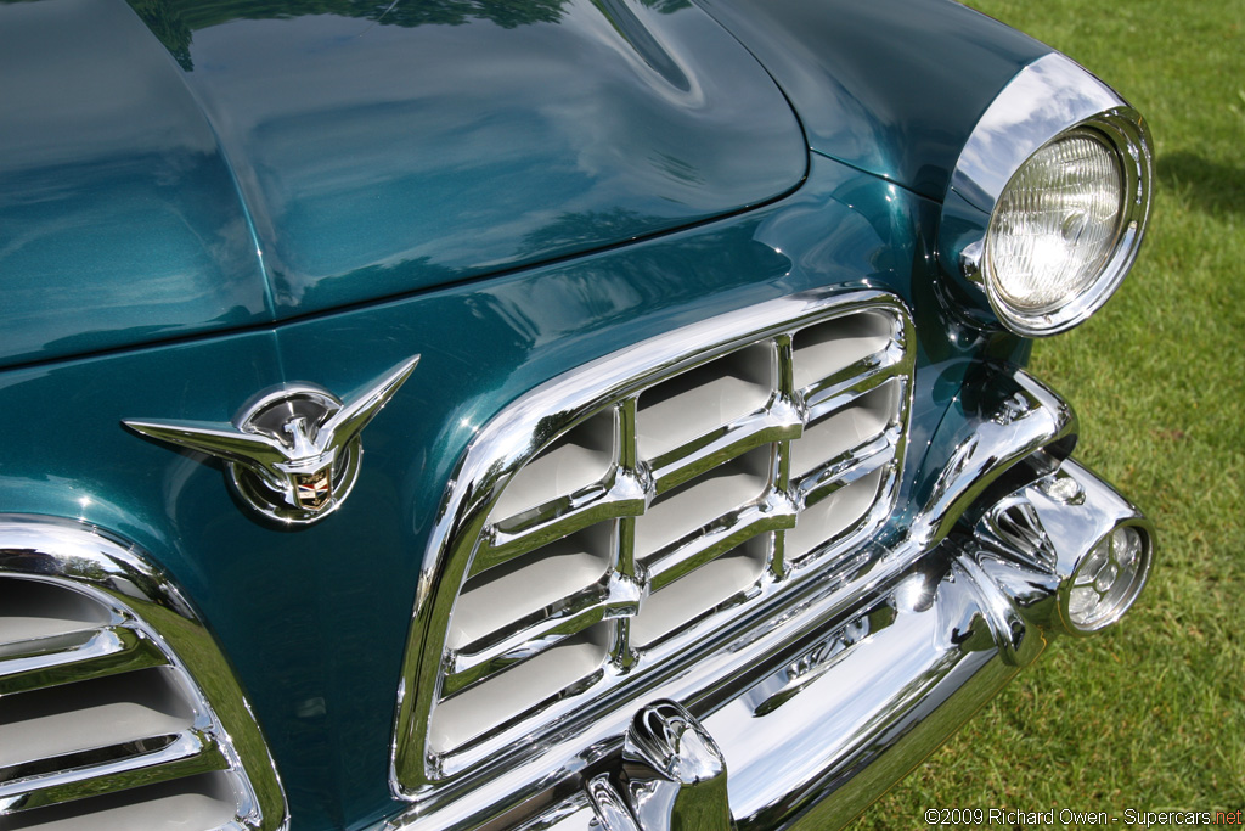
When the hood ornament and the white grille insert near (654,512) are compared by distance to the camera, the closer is the hood ornament.
